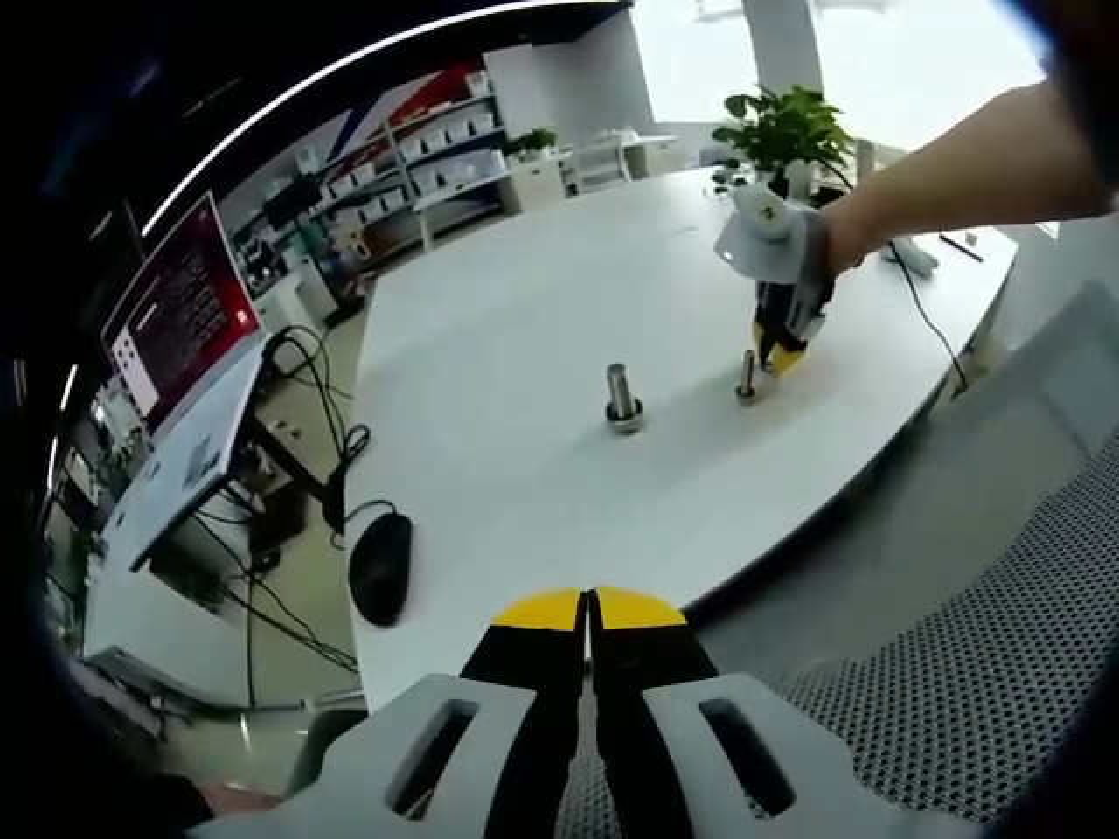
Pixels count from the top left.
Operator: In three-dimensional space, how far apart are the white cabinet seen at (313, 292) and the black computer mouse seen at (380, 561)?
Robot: 4030 millimeters
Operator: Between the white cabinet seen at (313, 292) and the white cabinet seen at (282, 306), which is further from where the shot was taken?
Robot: the white cabinet seen at (313, 292)
